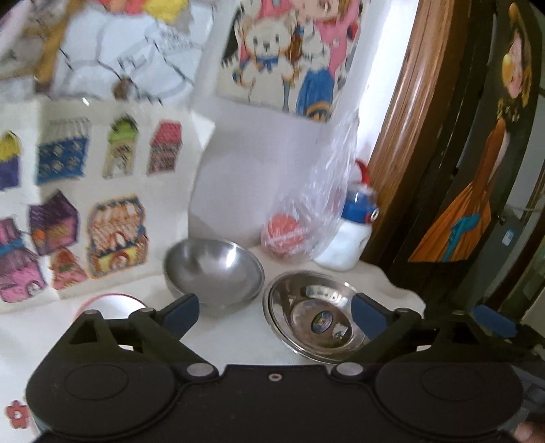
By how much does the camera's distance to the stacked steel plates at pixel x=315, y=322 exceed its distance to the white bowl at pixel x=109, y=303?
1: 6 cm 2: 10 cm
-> 2
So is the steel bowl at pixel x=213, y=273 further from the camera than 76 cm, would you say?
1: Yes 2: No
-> 2
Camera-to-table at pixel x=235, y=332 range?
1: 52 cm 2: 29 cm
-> 2
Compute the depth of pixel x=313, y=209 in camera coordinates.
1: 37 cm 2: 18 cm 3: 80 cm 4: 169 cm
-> 1
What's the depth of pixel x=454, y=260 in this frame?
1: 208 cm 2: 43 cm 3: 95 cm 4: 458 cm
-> 3
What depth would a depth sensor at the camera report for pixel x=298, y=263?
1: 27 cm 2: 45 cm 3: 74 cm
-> 2
